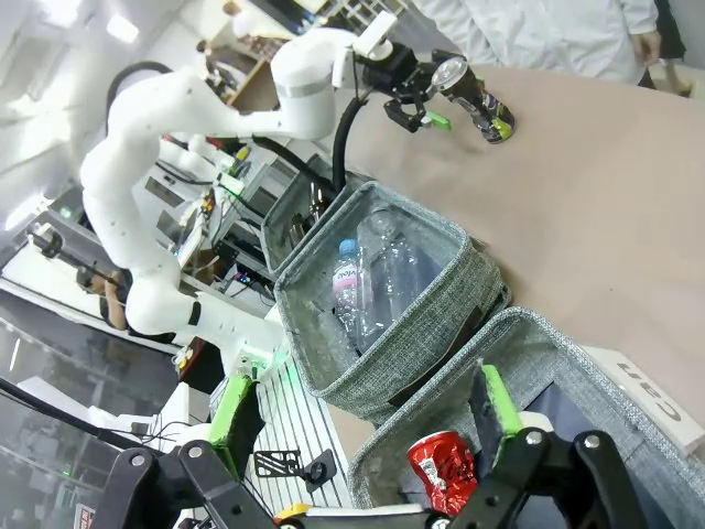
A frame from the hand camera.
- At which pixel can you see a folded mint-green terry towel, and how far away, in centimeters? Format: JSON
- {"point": null, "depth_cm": null}
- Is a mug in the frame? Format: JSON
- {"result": false}
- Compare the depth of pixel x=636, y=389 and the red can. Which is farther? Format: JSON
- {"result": "red can"}
